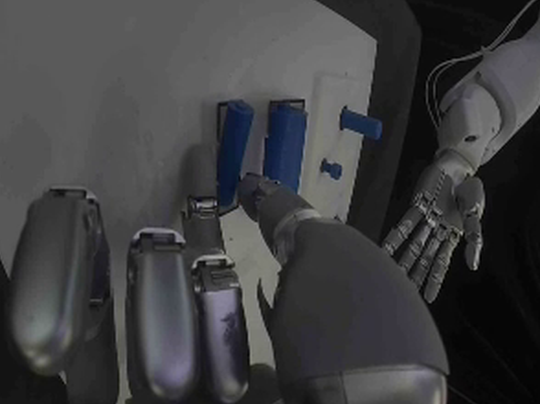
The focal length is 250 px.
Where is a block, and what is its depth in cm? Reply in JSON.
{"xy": [285, 142], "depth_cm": 15.0}
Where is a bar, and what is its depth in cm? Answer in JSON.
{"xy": [234, 129], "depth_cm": 12.7}
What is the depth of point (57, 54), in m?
0.07
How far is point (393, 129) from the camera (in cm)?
47.2
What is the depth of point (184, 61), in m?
0.12
